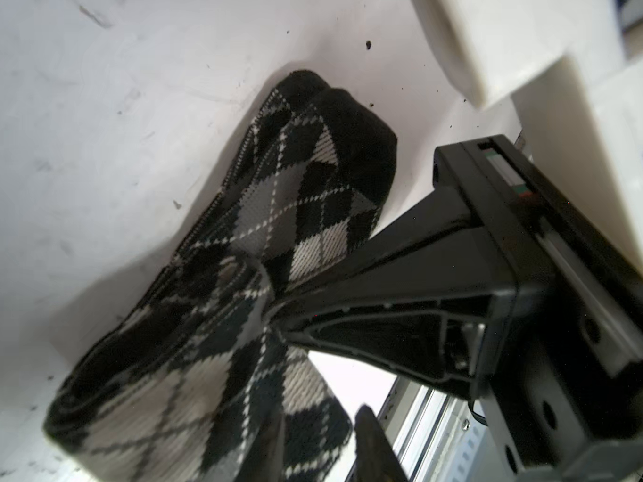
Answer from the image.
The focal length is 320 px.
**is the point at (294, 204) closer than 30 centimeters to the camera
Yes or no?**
yes

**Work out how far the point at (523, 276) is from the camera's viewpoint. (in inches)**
approx. 3.2 inches

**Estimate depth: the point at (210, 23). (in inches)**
approx. 4.5 inches

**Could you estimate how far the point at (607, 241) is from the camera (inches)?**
approx. 3.2 inches

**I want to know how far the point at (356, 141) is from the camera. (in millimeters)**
approx. 140 millimeters

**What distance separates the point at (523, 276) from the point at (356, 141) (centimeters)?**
approx. 8.5 centimeters

